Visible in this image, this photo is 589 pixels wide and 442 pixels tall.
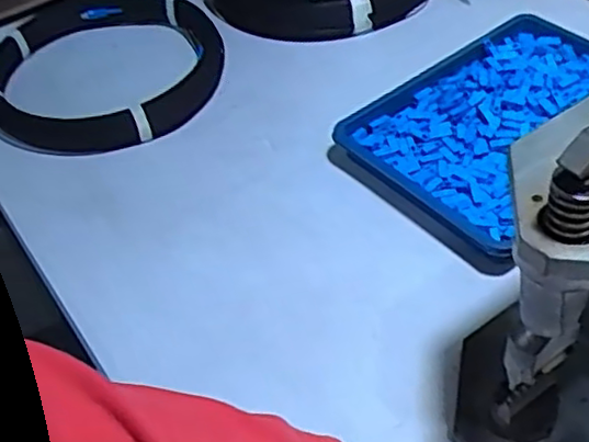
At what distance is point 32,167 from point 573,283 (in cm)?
60.2

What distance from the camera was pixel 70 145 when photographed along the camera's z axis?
789 millimetres

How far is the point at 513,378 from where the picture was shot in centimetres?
47.6

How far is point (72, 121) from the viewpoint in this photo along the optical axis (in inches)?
30.44

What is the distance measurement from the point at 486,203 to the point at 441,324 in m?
0.14

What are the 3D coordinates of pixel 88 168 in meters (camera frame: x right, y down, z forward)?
(-0.219, -0.056, 0.787)

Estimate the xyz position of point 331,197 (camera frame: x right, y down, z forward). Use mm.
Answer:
(37, -23, 730)

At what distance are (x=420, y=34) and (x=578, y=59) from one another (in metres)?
0.22

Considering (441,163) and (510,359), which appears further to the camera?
(441,163)

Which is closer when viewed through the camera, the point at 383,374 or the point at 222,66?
the point at 383,374

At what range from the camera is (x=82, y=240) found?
2.440ft

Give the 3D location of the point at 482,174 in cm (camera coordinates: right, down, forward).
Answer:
(18.7, -4.6, 72.2)

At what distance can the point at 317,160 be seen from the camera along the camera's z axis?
772 mm

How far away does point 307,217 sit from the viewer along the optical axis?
2.333 ft

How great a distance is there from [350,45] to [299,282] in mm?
378

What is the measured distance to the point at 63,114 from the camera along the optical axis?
0.78 meters

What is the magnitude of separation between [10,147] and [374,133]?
15.50 inches

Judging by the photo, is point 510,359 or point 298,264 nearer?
point 510,359

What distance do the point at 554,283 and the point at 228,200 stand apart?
406 mm

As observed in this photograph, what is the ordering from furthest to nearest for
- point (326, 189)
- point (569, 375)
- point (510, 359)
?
point (326, 189) > point (569, 375) > point (510, 359)

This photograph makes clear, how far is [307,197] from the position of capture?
73.3 cm

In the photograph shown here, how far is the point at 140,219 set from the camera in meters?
0.74

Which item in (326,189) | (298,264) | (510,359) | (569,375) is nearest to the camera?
(510,359)
